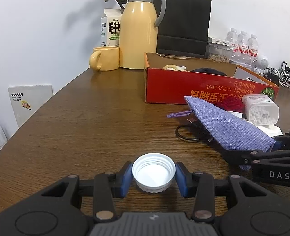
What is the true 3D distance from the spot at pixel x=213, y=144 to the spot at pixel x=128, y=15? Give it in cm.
Approx. 49.8 cm.

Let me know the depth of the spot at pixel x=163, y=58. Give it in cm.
Approx. 50.2 cm.

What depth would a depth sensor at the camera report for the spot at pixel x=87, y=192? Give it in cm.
Approx. 9.1 cm.

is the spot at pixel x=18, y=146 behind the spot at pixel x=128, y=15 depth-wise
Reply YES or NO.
NO.

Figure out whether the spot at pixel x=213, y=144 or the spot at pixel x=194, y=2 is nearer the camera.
The spot at pixel x=213, y=144.

